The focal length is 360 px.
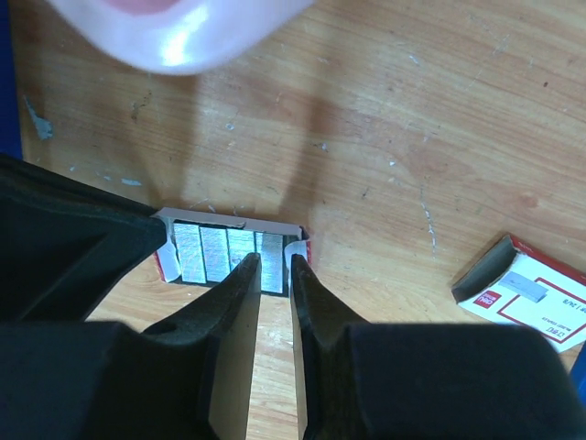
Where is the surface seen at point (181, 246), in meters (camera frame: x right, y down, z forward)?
(-0.051, 0.013, 0.168)

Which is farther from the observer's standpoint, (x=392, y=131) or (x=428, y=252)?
(x=428, y=252)

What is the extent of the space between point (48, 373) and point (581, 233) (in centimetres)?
20.3

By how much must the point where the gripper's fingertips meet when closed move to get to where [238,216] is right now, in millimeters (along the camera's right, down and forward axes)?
(-18, -20, 18)

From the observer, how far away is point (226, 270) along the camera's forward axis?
171 mm

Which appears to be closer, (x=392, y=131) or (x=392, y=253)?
(x=392, y=131)

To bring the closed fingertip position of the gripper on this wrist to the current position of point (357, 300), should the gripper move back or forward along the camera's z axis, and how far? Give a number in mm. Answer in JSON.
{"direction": "forward", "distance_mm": 40}

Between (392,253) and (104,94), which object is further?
(392,253)

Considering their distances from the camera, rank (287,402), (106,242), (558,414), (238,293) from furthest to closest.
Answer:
(287,402) > (106,242) > (238,293) > (558,414)

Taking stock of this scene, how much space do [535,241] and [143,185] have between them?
183 millimetres

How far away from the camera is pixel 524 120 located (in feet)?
0.45

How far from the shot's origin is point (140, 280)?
0.625 ft

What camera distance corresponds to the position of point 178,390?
4.8cm

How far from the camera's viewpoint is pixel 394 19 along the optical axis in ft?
0.41

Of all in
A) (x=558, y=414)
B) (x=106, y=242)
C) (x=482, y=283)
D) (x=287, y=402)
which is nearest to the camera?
(x=558, y=414)

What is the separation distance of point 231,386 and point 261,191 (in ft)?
0.33

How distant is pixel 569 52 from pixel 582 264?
0.334 feet

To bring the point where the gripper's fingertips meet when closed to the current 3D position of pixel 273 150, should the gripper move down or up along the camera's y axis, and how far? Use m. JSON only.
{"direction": "up", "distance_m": 0.048}

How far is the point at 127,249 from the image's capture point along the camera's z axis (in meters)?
0.14

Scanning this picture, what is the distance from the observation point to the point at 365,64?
13.1 cm

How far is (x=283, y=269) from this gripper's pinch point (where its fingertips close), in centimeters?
2.0

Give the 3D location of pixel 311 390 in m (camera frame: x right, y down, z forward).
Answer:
(0.003, 0.027, 0.055)

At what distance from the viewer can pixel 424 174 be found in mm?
152

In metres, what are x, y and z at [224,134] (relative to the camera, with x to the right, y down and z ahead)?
(-0.027, -0.034, 0.147)

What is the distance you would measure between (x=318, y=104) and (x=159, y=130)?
0.218 feet

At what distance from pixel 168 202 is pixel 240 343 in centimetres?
9.9

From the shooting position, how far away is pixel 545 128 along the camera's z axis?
139mm
